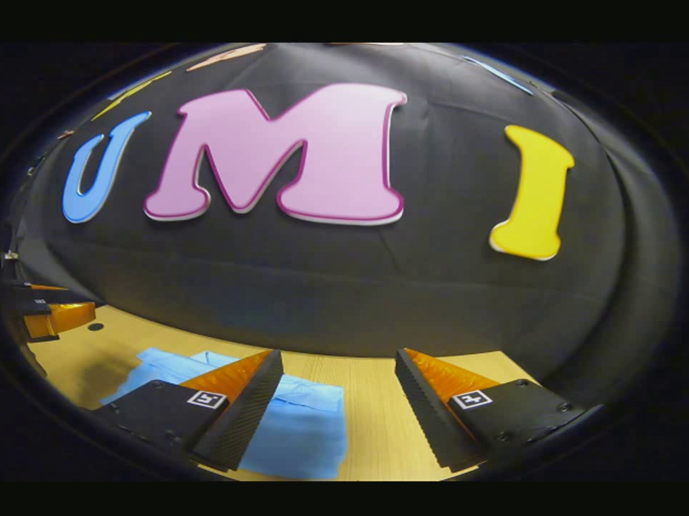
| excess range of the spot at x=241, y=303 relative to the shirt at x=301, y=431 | 138 millimeters. |
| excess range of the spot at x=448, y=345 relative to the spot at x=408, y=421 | 158 millimeters. |
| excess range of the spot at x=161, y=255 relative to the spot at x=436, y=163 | 38 millimeters. |
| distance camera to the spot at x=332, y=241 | 284 millimeters. |
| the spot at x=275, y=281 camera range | 308 millimeters. |
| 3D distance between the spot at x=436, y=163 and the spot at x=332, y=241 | 187 millimeters. |
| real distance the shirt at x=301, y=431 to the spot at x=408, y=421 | 161 millimeters. |
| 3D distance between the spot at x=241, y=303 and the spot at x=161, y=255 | 191 millimeters. |
